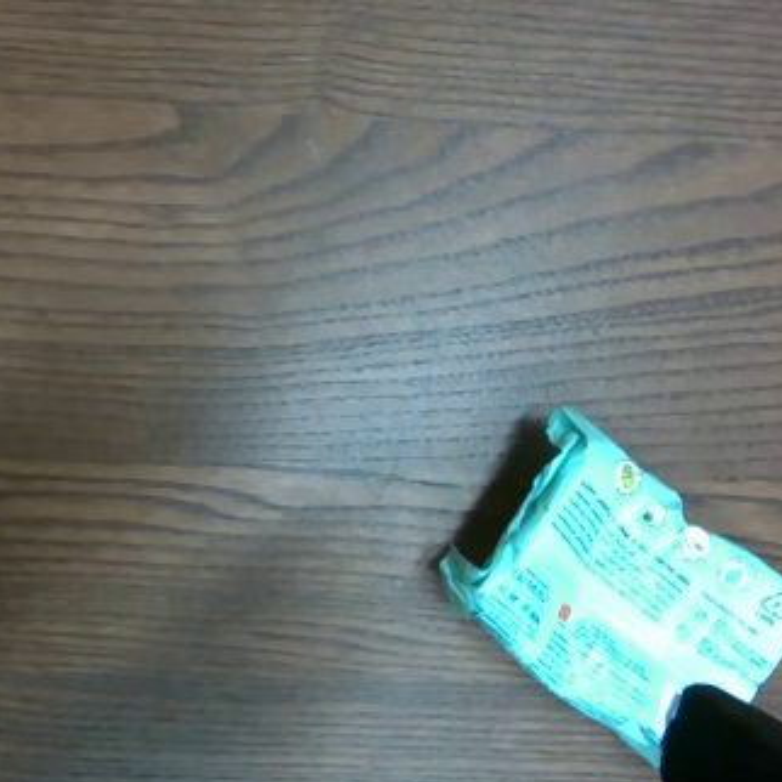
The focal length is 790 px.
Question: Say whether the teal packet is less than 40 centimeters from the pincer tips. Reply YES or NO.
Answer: YES

